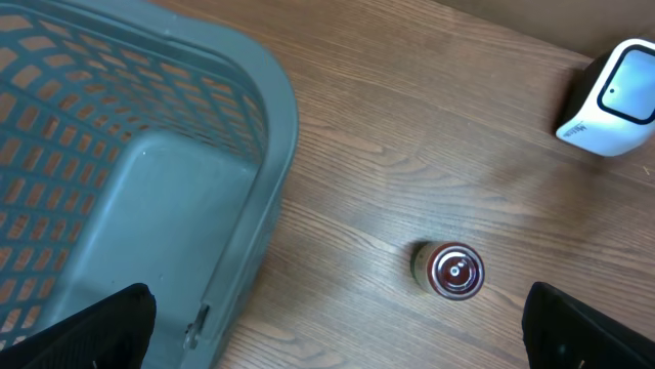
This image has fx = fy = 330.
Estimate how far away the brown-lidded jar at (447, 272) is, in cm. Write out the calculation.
Real span ≈ 6.0 cm
Endpoints: (447, 242), (447, 297)
Span in the image = 297 - 242 = 55 px
Distance = focal length × real span / span in the image = 330 × 6.0 / 55 = 36.0 cm
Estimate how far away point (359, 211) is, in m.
0.463
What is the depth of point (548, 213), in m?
0.458
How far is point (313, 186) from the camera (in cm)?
47.0
